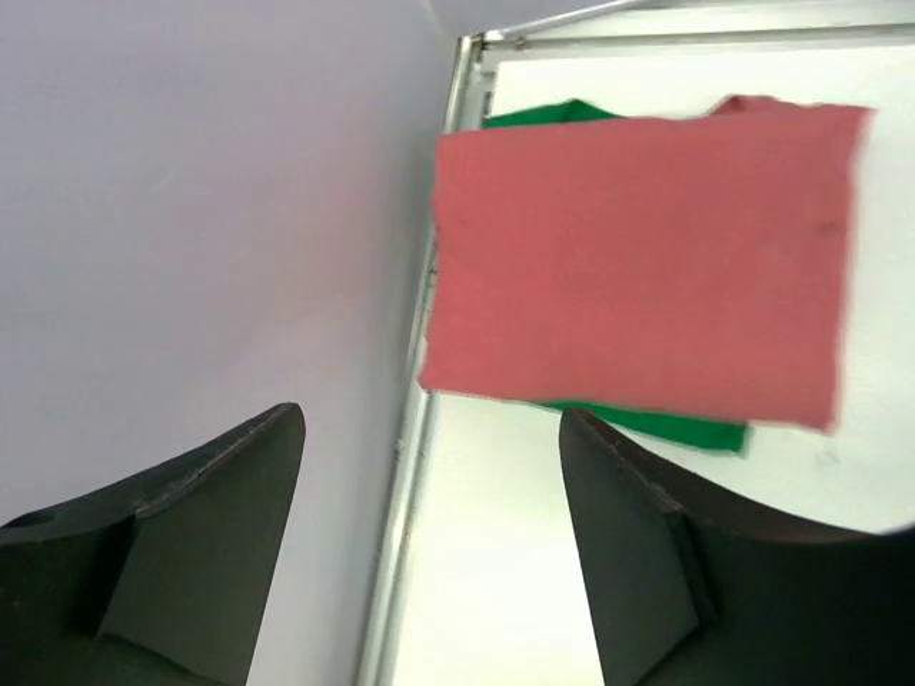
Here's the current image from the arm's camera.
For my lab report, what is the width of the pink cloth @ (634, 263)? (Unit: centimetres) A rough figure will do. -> I'd put it at 19 cm.
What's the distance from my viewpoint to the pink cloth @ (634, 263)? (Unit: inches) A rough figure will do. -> Close to 15 in.
